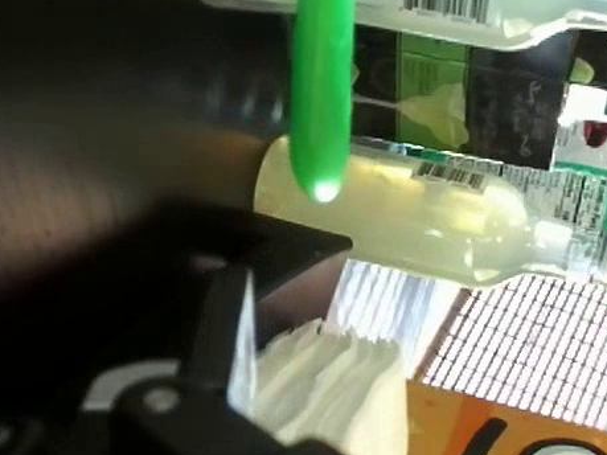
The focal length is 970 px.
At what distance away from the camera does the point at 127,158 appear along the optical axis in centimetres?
28.1

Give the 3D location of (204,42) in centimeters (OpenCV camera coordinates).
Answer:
(-3.2, -6.0, 31.5)

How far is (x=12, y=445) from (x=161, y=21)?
19.6 cm

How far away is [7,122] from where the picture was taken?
0.729 ft

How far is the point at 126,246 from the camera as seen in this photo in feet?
0.967

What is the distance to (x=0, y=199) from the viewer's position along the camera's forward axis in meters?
0.227

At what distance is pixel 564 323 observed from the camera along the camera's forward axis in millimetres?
1606

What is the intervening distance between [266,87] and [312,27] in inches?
8.09

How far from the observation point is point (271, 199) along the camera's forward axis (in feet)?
1.291

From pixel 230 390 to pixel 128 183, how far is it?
0.554 feet

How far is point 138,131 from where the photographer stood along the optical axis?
0.284 meters

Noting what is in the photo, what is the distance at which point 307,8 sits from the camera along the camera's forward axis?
175 millimetres

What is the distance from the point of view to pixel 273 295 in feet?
1.068

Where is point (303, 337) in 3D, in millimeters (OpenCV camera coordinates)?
(0, 39, 348)

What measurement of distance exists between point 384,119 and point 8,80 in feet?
0.775

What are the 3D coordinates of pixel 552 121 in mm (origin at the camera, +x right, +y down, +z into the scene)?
(104, -45, 401)
